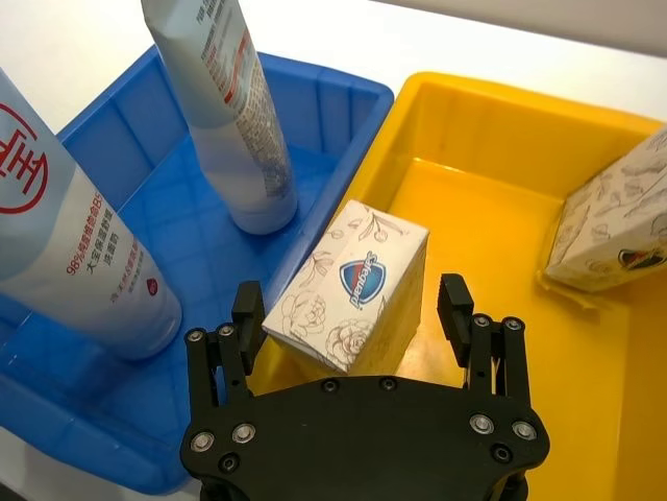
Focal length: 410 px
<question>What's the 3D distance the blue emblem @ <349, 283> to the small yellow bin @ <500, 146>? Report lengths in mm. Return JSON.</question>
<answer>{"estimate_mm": 186}</answer>
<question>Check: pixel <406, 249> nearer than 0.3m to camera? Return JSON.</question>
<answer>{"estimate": true}</answer>
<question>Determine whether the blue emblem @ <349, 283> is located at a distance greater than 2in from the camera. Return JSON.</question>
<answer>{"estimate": true}</answer>
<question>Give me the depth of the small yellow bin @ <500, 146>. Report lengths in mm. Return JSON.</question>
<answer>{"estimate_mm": 264}</answer>
